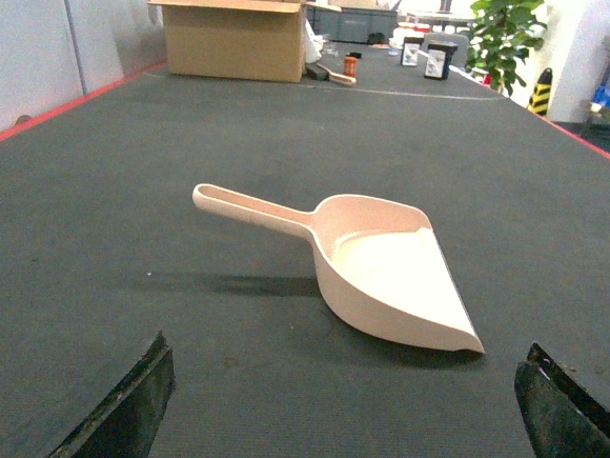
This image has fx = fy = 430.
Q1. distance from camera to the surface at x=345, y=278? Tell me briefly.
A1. Around 36.2 centimetres.

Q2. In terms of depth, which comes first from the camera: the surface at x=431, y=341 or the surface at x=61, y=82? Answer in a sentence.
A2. It's the surface at x=431, y=341.

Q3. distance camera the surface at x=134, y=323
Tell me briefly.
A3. 38.7 centimetres from the camera.

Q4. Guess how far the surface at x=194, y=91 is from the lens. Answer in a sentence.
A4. The surface at x=194, y=91 sits about 130.9 centimetres away.

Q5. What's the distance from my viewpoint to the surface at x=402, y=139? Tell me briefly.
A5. Depth: 95.0 centimetres.

